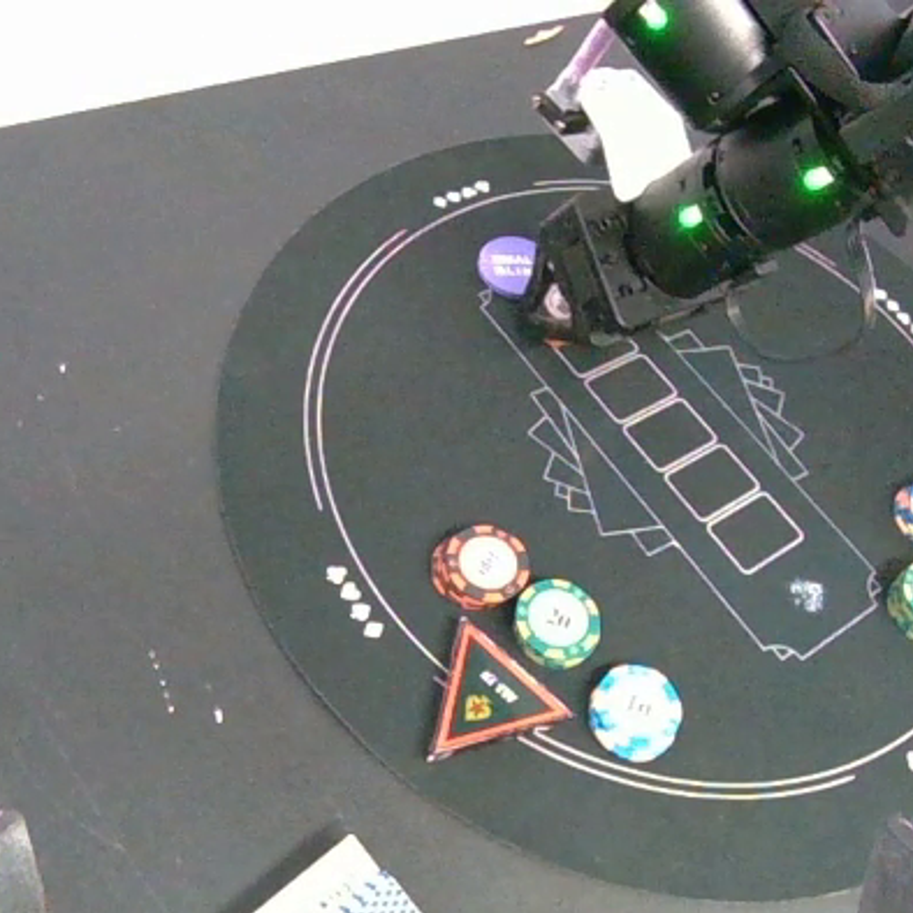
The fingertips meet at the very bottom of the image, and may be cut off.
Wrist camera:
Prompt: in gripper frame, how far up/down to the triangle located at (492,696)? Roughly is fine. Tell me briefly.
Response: It's 6 inches down.

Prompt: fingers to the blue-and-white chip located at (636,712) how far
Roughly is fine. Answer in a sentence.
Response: The gap from the gripper tips to the blue-and-white chip located at (636,712) is around 13 inches.

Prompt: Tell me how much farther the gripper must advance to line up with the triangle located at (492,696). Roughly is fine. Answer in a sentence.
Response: In the gripper's forward direction, the gap from the tips to the triangle located at (492,696) measures 11 inches.

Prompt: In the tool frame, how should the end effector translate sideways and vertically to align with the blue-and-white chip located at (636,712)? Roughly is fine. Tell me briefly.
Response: It's 3 inches to the right and 7 inches down.

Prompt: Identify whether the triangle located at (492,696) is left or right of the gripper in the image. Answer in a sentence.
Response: From the hand's current position, the triangle located at (492,696) is to the right.

